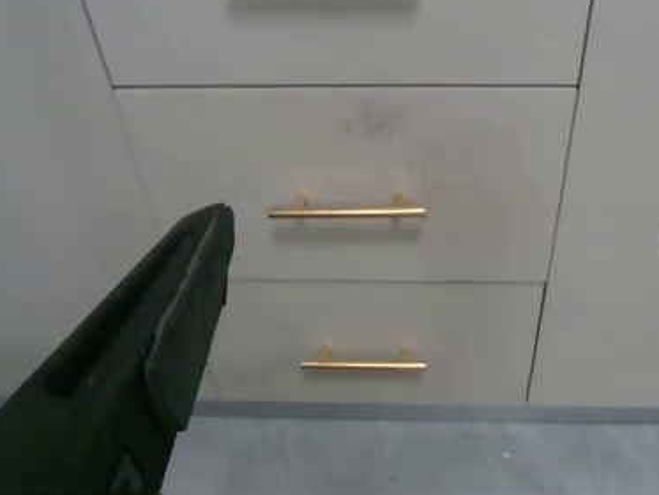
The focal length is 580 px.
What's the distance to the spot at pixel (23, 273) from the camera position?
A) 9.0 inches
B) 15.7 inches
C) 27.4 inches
C
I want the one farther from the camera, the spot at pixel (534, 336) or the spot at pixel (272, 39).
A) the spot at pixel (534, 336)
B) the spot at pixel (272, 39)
A
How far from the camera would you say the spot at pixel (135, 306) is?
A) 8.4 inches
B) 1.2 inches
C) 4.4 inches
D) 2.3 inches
C
